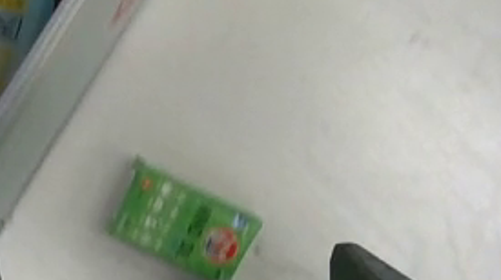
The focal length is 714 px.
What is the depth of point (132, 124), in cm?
31.4
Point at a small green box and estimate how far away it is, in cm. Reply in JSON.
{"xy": [188, 221], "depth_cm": 29.7}
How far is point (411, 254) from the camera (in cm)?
31.7
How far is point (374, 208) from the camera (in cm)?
31.6
